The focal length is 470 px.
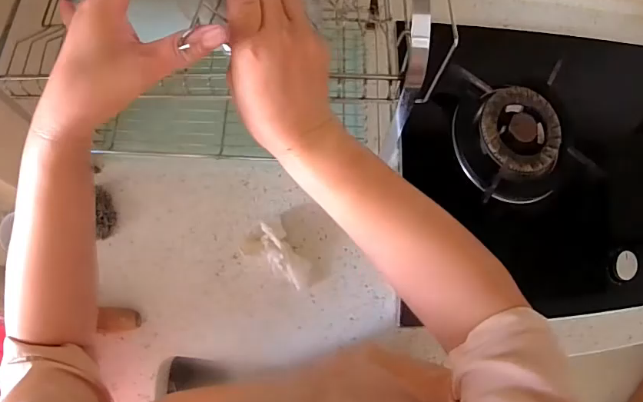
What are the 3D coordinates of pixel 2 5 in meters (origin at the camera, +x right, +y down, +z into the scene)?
(-0.328, -0.191, 0.372)

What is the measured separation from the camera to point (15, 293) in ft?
0.923

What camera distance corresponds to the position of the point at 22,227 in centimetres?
26.3

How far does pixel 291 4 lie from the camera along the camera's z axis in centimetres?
28.6

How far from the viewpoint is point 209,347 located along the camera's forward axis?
591 millimetres

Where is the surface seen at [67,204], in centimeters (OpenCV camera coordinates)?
(-15.5, 0.6, 26.0)

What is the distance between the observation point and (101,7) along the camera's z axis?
227mm

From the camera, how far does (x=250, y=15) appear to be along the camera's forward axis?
10.53 inches

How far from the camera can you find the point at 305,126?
0.300 m

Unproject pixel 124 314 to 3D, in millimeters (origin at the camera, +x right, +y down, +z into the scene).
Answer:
(-252, 157, 571)

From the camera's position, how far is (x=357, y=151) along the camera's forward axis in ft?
1.036

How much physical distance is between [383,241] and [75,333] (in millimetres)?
238

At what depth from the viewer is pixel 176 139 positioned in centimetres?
64.1
